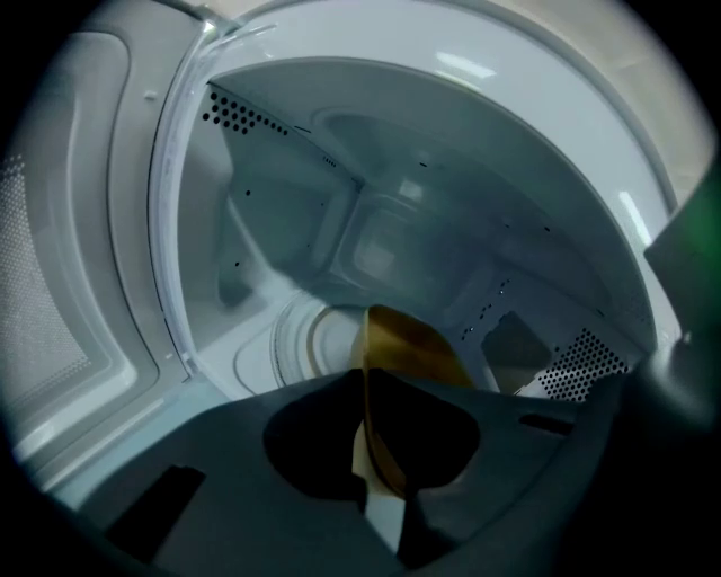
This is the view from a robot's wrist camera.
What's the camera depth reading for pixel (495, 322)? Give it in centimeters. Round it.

21

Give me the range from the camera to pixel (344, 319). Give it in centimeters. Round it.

23

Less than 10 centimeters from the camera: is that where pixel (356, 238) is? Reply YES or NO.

NO

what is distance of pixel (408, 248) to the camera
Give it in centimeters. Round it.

28

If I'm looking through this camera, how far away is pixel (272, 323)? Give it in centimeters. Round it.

16

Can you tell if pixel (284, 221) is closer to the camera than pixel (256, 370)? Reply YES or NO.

NO

